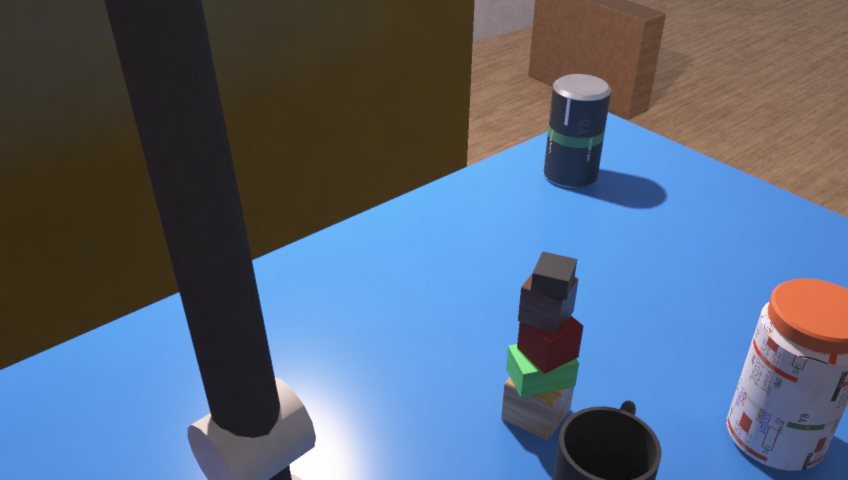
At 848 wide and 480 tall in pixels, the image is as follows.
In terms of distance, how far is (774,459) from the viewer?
625mm

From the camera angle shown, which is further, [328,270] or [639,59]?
[639,59]

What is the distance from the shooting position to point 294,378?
712mm

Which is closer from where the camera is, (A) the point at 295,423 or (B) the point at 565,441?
(A) the point at 295,423

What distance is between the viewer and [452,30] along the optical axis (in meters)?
1.28

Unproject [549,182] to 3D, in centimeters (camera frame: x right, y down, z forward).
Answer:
(15.2, -7.0, 98.7)

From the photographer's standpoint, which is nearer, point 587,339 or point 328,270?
point 587,339

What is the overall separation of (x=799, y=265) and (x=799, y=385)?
1.021 feet

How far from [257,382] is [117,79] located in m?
0.61

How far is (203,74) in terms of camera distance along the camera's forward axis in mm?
383

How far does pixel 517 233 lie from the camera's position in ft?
2.94

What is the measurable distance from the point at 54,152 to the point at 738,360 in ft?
2.55

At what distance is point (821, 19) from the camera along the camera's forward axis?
402.0 cm

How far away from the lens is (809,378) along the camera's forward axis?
0.57 meters

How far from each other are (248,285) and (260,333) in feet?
0.11

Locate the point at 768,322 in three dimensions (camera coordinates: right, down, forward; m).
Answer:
(0.252, 0.060, 0.593)

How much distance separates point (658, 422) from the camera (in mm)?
674
